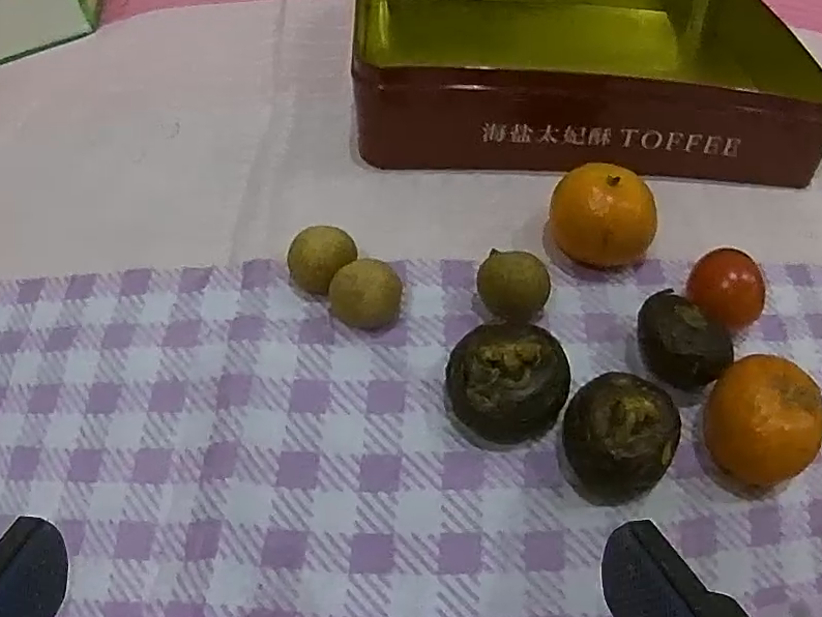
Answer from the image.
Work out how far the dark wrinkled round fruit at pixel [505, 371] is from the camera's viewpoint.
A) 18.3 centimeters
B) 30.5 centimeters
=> A)
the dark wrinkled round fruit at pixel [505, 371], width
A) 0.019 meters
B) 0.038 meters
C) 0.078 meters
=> B)
